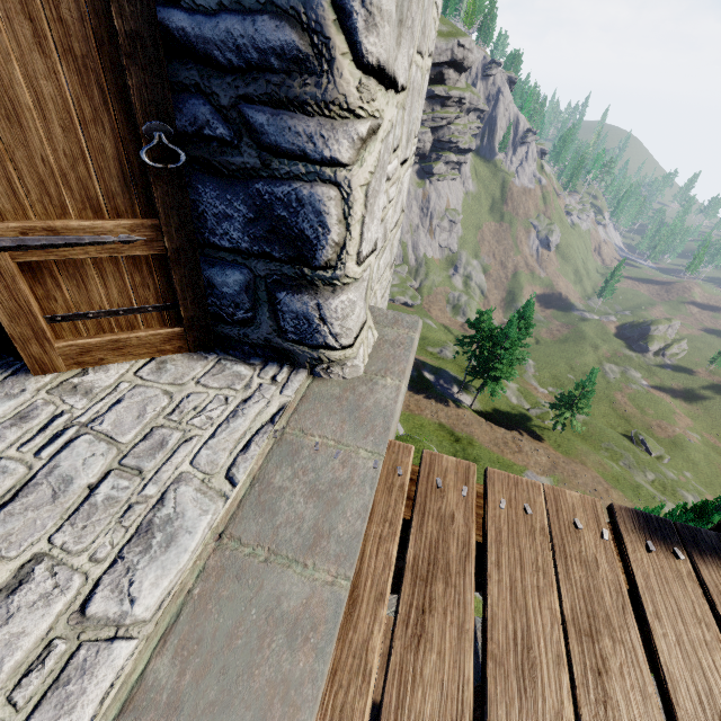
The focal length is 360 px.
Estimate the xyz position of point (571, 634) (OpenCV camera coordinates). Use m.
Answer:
(0.70, 0.91, 1.19)

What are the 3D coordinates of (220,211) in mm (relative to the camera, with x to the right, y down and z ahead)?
(-606, -645, 1558)

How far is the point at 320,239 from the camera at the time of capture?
1522 millimetres

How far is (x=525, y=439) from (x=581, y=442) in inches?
478

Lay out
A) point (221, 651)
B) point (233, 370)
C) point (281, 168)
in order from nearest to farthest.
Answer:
point (221, 651)
point (281, 168)
point (233, 370)

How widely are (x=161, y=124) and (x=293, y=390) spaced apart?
48.3 inches

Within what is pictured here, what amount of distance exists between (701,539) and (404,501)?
126 cm

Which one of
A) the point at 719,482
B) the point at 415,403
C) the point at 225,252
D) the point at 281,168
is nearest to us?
the point at 281,168

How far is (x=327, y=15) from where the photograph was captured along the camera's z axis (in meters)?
1.09

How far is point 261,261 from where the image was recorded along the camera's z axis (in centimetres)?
165

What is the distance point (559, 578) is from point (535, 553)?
0.10 metres

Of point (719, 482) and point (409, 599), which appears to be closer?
point (409, 599)

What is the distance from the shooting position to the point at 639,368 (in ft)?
229

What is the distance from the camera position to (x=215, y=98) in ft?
4.27

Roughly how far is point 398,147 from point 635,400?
7549cm

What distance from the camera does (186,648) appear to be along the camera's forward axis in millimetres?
1046

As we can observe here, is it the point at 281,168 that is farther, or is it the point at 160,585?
the point at 281,168

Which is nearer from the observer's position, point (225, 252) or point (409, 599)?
point (409, 599)

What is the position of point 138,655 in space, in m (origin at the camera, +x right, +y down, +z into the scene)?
(-0.63, 0.83, 1.02)

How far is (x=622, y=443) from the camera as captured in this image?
163 ft

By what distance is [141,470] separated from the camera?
1.43m

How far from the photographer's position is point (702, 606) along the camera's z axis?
51.5 inches

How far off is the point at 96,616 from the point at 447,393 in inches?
1804
